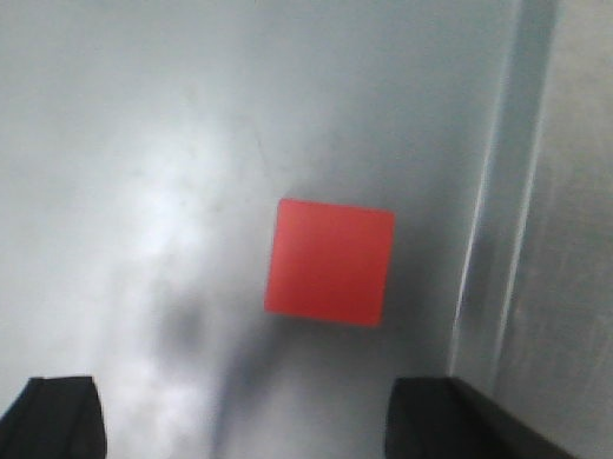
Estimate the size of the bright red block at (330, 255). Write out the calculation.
Real size: about 3.7 cm
Edge pixels: (321, 319), (338, 205)
Size in pixels = sqrt((338 - 321)^2 + (319 - 205)^2) = 115 px
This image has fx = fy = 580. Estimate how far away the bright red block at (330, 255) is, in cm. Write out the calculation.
Distance = focal length * real size / size in pixels = 580 * 3.7 / 115 = 18.7 cm
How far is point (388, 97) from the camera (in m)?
0.22
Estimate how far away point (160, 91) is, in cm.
22.4
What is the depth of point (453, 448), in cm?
9.9
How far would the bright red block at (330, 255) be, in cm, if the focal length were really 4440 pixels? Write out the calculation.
Distance = focal length * real size / size in pixels = 4440 * 3.7 / 115 = 142.9 cm
